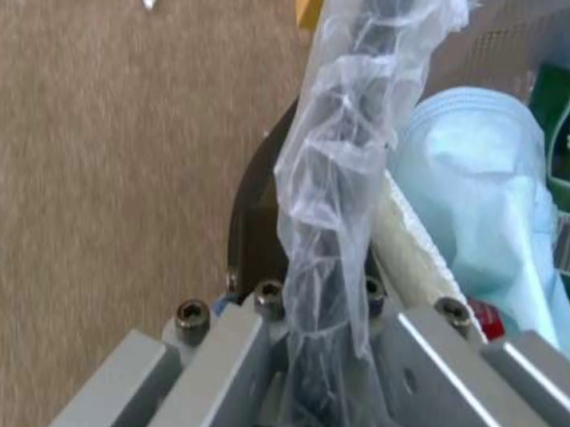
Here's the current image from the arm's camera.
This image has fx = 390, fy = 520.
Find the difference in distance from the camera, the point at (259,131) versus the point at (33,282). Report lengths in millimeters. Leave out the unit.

88

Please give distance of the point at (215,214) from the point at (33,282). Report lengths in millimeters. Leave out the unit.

164

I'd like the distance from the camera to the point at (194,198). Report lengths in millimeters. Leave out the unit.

370

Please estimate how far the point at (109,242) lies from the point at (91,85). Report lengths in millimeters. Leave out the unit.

119

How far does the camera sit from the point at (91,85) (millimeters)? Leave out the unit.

360

